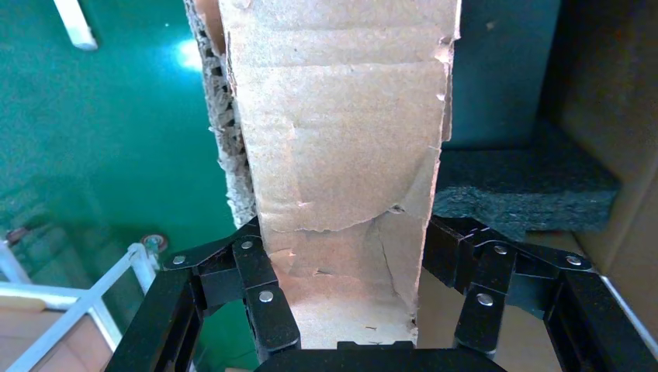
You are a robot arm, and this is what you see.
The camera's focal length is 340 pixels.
Of the spot at [322, 256] and the spot at [185, 243], the one nearer the lens is the spot at [322, 256].
The depth at the small cardboard box at [342, 156] is 4.1 inches.
A string stretched from the spot at [185, 243] to the small cardboard box at [342, 156] would measure 55.6 inches.
The z-distance from the camera to the spot at [378, 204] is 4.5 inches.
